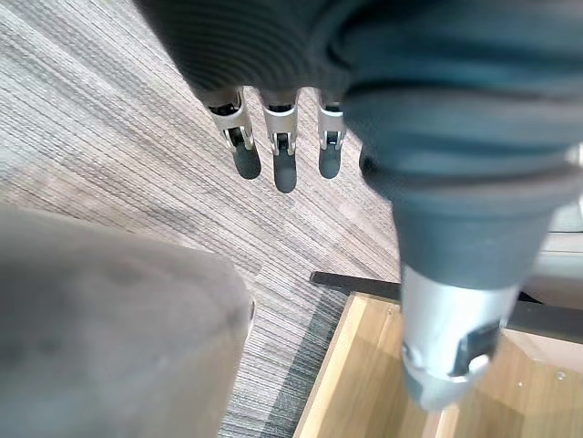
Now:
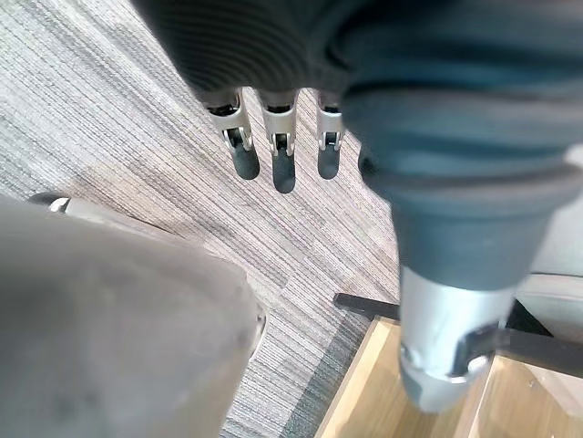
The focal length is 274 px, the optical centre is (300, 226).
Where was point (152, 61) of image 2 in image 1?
[72, 36]
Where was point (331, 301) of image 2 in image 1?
[307, 281]
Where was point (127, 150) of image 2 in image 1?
[57, 143]
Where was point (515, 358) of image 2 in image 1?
hidden
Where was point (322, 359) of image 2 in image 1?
[304, 337]
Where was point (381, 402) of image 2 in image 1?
[363, 372]
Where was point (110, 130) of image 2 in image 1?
[33, 123]
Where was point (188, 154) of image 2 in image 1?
[130, 142]
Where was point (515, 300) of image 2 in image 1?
hidden
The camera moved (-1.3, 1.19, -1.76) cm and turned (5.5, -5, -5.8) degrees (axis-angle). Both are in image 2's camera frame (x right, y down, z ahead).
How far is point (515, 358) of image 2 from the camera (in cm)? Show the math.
In image 1: hidden, so can't triangulate
Depth by eye ≈ 25.7 cm
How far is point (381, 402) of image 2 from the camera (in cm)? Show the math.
In image 1: (363, 372)
Lens distortion: small
Without the rotation = (363, 372) rotated by (-5.5, 5, 5.8) degrees = (375, 419)
Disparity in y = 419 - 402 = 17 px
Pixels from centre = 419 - 226 = 193 px
Depth = (focal length × move down - pixels from centre × move ahead) / disparity = (274 × 1.19 - 193 × (-1.76)) / 17 = (326.06 - (-339.68)) / 17 = 665.74 / 17 = 39.2 cm
